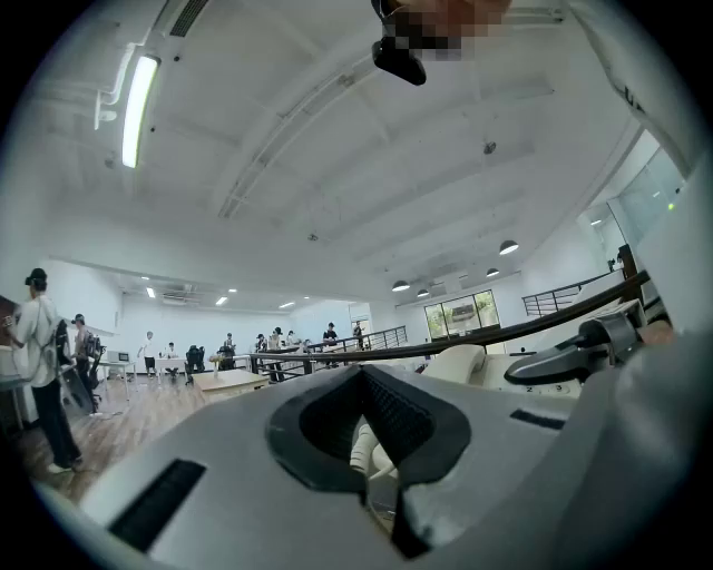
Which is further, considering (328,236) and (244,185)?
(328,236)

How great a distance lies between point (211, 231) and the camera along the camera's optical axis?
7.622 feet

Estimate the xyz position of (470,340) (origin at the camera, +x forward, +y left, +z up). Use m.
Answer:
(0.897, -0.701, -0.353)

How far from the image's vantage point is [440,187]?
3.04 metres

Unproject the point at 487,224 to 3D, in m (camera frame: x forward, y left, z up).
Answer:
(4.285, -4.026, 1.837)

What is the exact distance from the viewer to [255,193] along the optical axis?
2.40 meters

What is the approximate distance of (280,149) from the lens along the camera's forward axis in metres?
1.67

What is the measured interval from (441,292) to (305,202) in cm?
619.5

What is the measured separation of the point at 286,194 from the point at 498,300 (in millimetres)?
8248

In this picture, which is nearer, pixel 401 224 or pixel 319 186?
pixel 319 186

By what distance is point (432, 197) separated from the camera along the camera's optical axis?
3.38m

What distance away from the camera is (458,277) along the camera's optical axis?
6.27m

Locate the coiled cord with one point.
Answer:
[364, 445]

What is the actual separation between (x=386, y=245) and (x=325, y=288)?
2.25 m

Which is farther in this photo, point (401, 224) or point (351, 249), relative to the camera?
point (351, 249)

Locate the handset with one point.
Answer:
(459,362)

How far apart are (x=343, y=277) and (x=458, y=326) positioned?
5354 millimetres

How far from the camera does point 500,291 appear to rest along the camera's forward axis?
5.87m

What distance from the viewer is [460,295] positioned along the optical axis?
21.264 ft
